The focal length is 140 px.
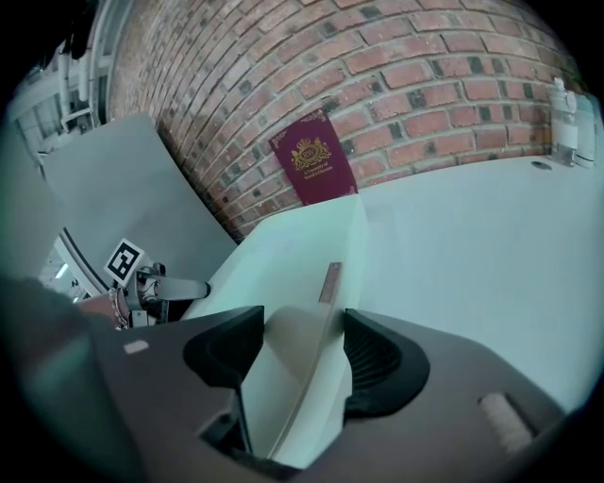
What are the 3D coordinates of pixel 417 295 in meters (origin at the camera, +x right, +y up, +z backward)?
(0.135, -0.068, -0.137)

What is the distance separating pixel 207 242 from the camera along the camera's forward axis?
0.524m

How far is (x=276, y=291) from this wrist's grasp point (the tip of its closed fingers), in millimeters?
20

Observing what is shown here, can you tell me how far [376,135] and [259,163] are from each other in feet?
1.118

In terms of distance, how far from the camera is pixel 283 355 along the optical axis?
0.252 feet

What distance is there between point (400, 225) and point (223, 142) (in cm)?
56.2

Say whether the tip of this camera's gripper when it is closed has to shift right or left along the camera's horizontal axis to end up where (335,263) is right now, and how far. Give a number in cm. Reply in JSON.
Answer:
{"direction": "right", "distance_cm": 3.1}

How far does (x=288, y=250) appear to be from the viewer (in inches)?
5.51

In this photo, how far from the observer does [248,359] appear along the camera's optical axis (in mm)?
68

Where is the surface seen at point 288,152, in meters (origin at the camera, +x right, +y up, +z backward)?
(-0.039, 0.209, -0.314)

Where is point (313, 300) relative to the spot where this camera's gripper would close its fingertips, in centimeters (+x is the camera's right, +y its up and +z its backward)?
(1.4, 0.9, 1.0)

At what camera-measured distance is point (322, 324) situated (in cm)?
8.3

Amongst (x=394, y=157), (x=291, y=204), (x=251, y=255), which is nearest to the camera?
(x=251, y=255)

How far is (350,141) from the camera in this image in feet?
0.960

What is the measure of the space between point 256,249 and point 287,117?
1.134 ft

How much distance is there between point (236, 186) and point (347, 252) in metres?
0.533

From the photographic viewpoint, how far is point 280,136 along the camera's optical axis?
0.961ft

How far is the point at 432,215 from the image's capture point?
0.632 feet

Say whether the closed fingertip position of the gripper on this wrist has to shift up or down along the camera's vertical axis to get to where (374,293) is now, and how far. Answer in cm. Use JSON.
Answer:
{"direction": "down", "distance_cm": 2.0}

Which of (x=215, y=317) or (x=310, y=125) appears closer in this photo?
(x=215, y=317)

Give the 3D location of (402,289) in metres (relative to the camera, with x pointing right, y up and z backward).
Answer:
(0.123, -0.064, -0.152)

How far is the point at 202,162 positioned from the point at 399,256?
0.714 meters

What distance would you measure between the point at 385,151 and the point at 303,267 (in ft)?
1.112

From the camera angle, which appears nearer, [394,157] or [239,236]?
[394,157]

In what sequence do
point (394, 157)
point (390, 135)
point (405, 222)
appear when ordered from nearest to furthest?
point (405, 222), point (390, 135), point (394, 157)

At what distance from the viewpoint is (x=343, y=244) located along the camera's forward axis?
12.0cm

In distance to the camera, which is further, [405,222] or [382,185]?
[382,185]
